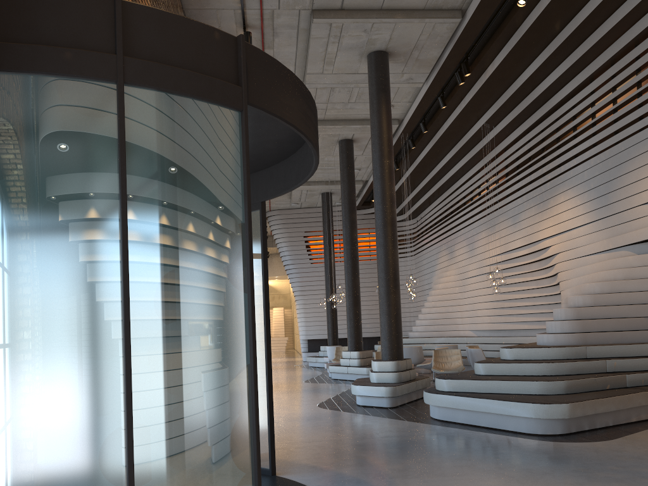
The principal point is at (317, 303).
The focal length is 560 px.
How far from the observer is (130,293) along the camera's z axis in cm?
241

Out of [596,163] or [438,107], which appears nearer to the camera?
[596,163]

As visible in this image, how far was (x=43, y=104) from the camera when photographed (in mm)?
2325

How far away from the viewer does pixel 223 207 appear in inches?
106

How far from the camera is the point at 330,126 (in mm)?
13069

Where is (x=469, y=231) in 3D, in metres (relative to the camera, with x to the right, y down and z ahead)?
(4.12, -1.95, 15.11)

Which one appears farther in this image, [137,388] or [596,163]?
[596,163]

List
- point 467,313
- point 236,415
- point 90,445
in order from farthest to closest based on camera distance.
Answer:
point 467,313 > point 236,415 > point 90,445

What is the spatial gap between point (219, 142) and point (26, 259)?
1.02m

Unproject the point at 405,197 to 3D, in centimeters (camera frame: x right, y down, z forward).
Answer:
(309, -371, 1949)

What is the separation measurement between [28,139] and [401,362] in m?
7.56

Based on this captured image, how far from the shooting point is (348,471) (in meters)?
4.97

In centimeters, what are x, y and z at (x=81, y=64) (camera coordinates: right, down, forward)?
(-100, -101, 236)

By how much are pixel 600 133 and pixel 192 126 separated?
8.40 m

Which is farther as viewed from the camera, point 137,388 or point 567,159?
point 567,159

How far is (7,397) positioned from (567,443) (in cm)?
528

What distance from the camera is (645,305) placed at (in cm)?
768

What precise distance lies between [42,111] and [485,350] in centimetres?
1340

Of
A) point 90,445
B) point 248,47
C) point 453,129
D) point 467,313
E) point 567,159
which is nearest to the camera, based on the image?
point 90,445

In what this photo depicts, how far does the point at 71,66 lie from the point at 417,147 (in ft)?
43.3

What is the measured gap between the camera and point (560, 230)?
10.4 m

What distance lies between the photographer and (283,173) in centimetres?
474

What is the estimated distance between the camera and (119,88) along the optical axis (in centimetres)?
242
